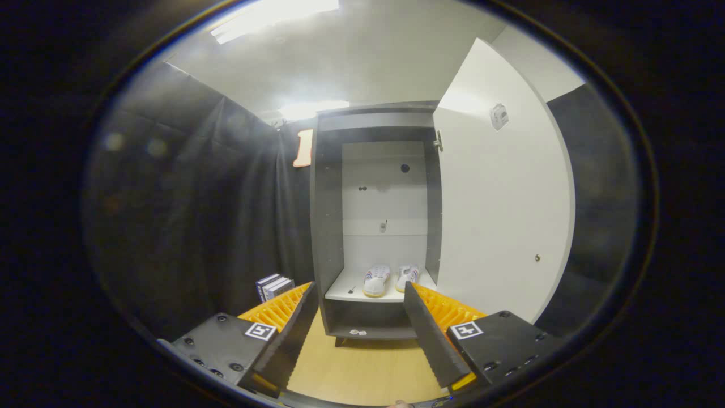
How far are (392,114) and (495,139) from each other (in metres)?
0.350

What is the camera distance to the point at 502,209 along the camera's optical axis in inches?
7.58

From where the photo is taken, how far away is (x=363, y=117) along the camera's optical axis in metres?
0.461

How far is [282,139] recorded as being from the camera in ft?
3.523

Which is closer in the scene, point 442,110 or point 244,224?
point 442,110

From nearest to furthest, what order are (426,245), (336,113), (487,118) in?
(487,118)
(336,113)
(426,245)

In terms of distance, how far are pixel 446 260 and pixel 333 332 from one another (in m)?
0.465

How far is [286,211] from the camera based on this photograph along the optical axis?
1.035 meters

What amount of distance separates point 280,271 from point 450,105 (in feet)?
4.103

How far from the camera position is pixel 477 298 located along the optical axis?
235mm

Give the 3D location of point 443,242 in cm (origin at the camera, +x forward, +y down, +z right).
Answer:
(44.3, 9.1, 19.6)

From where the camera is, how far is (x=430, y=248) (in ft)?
2.075

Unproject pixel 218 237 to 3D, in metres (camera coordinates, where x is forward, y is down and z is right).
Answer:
(0.635, 0.137, -0.672)

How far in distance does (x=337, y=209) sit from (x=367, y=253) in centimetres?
24.9

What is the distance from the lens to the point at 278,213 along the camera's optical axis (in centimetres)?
104.0

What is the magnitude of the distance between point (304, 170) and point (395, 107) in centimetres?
74.8

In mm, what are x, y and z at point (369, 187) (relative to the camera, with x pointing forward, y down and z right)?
(751, -110, 9)

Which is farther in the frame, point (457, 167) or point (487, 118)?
point (457, 167)

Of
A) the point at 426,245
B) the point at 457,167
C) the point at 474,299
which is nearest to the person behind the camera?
the point at 474,299

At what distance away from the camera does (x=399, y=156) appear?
0.730 metres

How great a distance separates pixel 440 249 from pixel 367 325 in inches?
16.37

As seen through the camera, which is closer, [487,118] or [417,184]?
[487,118]

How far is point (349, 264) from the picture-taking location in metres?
0.768
